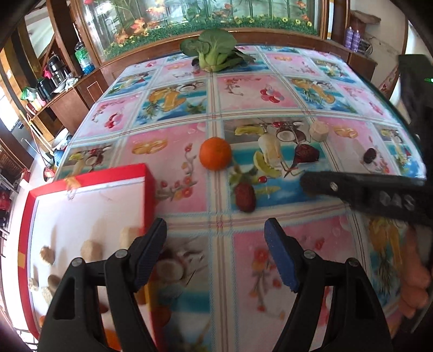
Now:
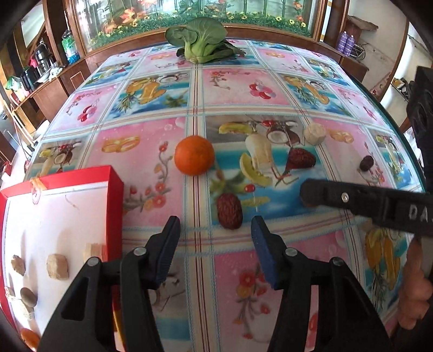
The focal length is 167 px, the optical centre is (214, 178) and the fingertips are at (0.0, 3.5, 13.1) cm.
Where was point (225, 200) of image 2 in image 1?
[242, 189]
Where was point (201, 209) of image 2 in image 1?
[222, 197]
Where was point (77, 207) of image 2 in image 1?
[112, 200]
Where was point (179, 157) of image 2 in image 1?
[202, 156]
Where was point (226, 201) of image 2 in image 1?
[242, 191]
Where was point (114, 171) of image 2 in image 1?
[148, 168]
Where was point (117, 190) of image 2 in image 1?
[150, 184]
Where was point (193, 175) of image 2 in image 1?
[215, 170]
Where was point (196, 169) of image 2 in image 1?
[217, 165]
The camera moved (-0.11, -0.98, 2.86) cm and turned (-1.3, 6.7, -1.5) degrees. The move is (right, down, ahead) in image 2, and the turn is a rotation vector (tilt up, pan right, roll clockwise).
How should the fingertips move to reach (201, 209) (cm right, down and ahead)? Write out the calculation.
In image 1: (222, 197)
Lens distortion: small
With the camera's turn undone = (222, 197) rotated by (1.3, -6.7, 1.5) degrees = (202, 193)
Shift in y = 193 - 209 = -16 px
Pixels from centre = 193 - 178 = 15 px
Depth = (focal length × move down - pixels from centre × move ahead) / shift = (167 × (-0.98) - 15 × 2.86) / (-16) = (-163.66 - 42.9) / (-16) = -206.56 / (-16) = 12.9 cm
Right of the camera = (x - centre x) × depth / focal length = (201 - 214) × 12.9 / 167 = -1.0 cm
Down from the camera = (y - centre y) × depth / focal length = (209 - 178) × 12.9 / 167 = 2.4 cm
Offset = (right, down, depth) - fingertips = (-1.0, 2.4, 12.9) - (0.0, 3.5, 13.1) = (-1.0, -1.1, -0.2) cm
Would the fingertips close on that exact spot? maybe
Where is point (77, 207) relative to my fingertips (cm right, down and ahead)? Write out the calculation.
In image 1: (112, 200)
Lens distortion: too large to triangulate
Estimated depth ≈ 12.0 cm
Right of the camera ≈ -13.4 cm
Down from the camera ≈ 2.8 cm
Offset = (right, down, depth) - fingertips = (-13.4, 2.8, 12.0) - (0.0, 3.5, 13.1) = (-13.4, -0.7, -1.1) cm
Would the fingertips close on that exact spot? no
